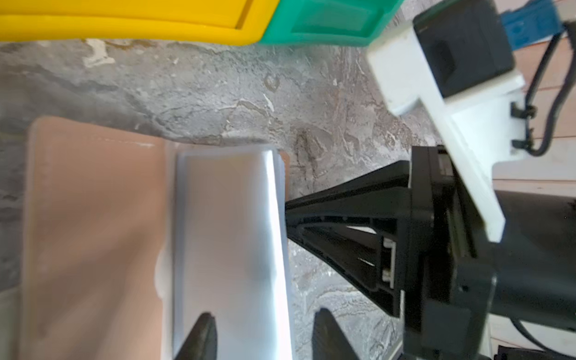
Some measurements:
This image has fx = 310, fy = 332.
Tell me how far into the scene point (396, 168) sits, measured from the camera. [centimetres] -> 18.2
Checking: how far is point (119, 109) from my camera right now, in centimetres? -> 13.1
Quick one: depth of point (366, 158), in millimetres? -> 294
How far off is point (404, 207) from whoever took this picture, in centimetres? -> 15.0
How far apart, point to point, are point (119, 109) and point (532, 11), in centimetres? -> 16.6
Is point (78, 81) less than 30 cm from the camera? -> Yes
